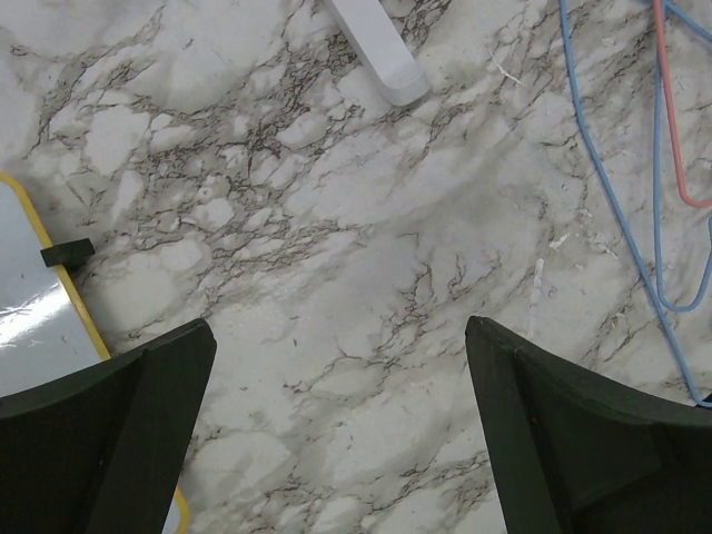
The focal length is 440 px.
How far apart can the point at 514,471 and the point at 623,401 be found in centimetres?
4.1

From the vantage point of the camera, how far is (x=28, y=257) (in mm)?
304

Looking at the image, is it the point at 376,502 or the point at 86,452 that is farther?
the point at 376,502

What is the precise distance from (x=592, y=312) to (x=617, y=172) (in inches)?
4.34

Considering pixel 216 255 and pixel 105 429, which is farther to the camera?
pixel 216 255

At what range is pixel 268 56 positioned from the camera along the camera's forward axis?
12.96 inches

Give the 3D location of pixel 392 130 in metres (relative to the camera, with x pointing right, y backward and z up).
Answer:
(0.024, -0.333, 0.109)

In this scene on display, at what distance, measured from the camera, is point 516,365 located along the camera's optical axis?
10.4 cm

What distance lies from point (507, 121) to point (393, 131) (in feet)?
0.290

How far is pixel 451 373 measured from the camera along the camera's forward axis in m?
0.346

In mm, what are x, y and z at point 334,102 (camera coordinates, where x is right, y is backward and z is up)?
(-20, -332, 129)

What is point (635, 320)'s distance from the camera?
0.344 metres

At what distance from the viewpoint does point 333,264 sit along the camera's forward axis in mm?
340

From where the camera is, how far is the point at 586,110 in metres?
0.333

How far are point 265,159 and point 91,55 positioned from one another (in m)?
0.154

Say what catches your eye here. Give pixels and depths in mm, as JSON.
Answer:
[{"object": "marble table", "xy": [334, 167], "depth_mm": 335}]

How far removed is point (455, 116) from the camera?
33.3 cm
